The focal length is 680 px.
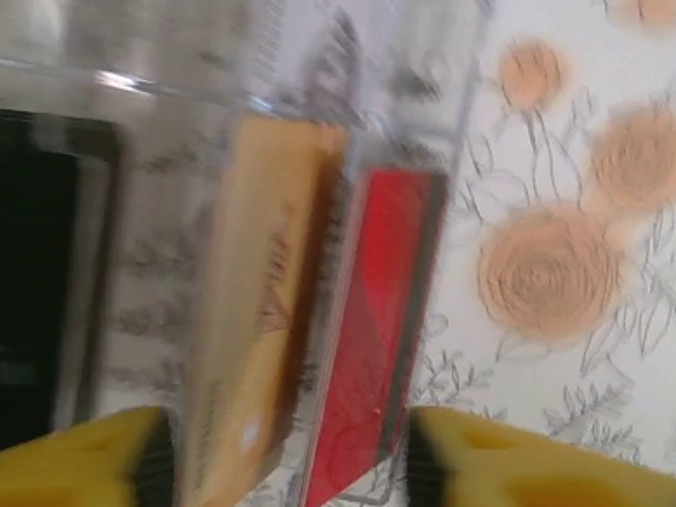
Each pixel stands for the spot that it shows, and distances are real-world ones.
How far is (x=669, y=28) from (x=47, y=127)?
166 mm

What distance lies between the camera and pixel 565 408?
0.693 ft

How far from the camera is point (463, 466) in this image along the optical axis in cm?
7.6

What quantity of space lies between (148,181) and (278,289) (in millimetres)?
72

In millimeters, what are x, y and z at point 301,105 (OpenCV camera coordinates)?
(-8, -32, 142)

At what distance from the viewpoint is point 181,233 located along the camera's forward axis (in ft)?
0.682

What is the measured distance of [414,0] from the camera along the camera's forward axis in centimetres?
19.0

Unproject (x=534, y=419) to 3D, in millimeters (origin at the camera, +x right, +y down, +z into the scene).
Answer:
(58, 49, 212)

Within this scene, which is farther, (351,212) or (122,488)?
(351,212)

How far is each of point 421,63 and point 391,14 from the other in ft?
0.054

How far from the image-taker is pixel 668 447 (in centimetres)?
21.2

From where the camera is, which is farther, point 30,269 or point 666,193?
point 666,193

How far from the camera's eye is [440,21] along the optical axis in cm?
19.1

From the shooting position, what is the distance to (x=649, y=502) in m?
0.069

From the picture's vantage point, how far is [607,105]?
19.4 centimetres

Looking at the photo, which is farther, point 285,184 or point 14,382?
point 285,184

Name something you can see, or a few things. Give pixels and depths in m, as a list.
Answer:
- red plastic card (372,330): 0.175 m

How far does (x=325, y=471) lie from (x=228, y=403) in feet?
0.118
